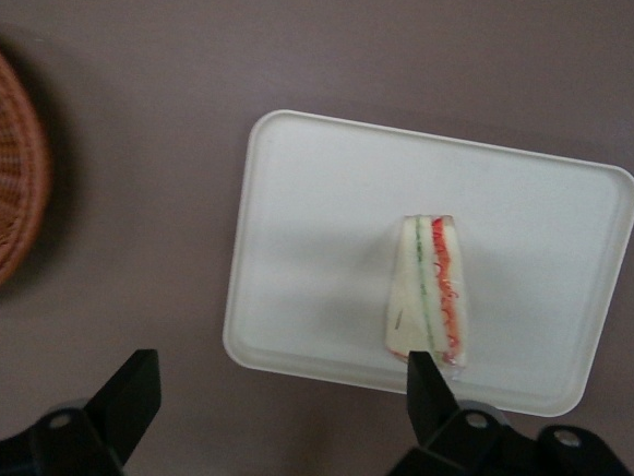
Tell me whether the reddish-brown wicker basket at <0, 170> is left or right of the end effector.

Left.

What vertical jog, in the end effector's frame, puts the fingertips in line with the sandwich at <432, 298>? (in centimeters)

6.9 centimetres down.

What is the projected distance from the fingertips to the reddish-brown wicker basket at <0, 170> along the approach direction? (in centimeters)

26.2 centimetres.

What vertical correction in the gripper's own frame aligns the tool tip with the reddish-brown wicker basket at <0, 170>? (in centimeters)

5.8 centimetres up.

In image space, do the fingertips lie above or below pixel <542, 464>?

Above.

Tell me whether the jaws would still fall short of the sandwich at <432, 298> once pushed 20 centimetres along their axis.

Yes.

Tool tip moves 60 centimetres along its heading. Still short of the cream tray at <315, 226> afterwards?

No.

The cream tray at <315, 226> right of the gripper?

Yes.

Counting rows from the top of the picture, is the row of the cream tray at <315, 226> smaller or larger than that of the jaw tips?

Smaller.

